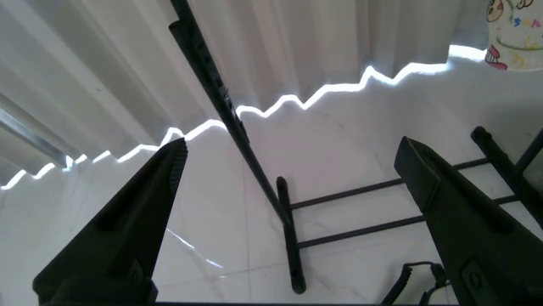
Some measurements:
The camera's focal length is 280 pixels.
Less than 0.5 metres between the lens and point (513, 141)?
No
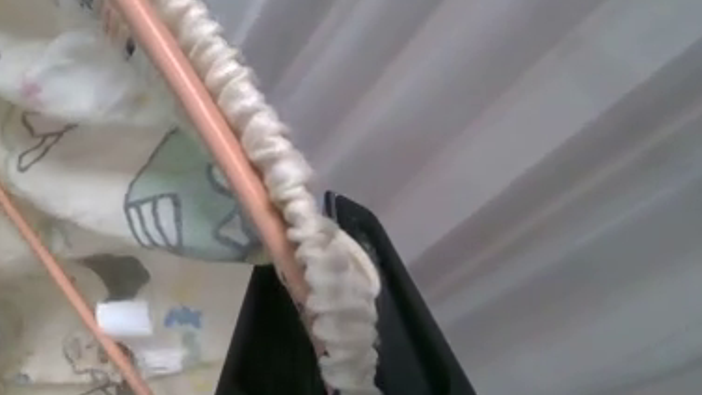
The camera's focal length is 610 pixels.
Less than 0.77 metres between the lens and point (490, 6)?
No
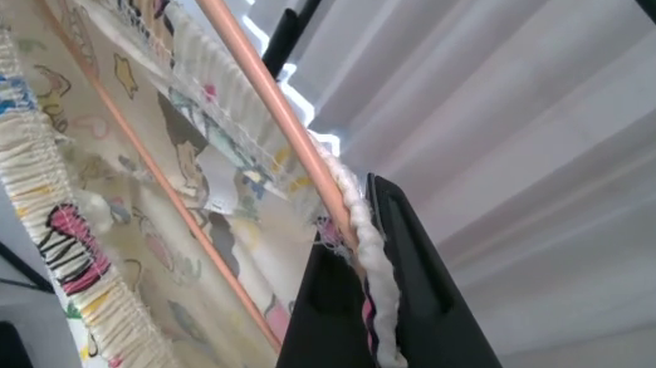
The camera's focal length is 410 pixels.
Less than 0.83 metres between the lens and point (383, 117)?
No
